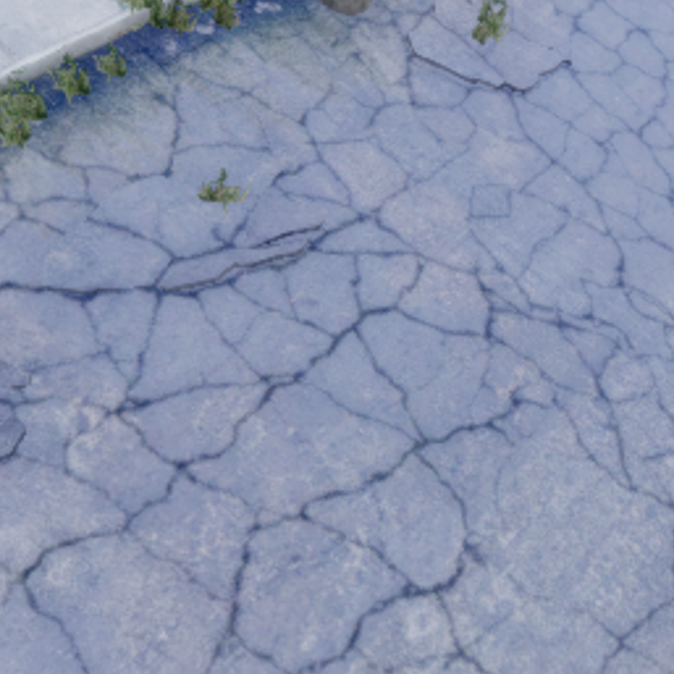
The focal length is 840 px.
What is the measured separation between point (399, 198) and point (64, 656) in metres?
4.07

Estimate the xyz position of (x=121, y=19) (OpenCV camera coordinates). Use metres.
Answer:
(-1.53, -2.39, 7.16)

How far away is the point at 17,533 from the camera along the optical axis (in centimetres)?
518

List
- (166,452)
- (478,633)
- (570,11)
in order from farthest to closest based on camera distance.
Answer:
(570,11), (166,452), (478,633)

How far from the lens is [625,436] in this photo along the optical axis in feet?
20.2

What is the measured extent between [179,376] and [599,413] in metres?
3.05

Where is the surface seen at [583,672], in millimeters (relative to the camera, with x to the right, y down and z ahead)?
(1624, 2221, 5167)

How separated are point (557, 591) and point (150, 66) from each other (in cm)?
505

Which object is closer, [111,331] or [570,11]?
[111,331]

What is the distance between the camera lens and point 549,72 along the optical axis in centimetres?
800

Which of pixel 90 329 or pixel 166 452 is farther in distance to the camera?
pixel 90 329

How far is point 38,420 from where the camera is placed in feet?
18.2

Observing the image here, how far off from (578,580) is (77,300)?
3.83 m

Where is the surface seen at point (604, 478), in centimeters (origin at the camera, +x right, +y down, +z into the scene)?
(200, 106, 593)

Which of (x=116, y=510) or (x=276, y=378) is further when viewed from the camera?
(x=276, y=378)

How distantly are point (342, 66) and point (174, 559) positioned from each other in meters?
4.46

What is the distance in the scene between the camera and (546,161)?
24.6 feet

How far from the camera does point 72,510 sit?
5289mm

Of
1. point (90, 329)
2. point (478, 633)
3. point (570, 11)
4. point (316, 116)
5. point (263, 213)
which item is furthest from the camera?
point (570, 11)

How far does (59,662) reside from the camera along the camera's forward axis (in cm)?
485

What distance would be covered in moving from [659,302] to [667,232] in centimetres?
83

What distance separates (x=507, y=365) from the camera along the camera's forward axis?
6.30 m

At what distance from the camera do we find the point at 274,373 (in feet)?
19.5
